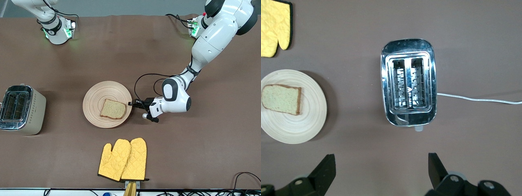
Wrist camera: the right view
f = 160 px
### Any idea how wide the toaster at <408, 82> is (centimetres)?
around 15.4cm

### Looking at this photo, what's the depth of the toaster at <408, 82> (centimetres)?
around 44.7cm

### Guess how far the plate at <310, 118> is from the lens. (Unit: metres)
around 0.646m

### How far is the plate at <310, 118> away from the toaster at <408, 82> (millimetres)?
around 452mm

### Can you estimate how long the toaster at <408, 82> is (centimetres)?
around 24.4cm

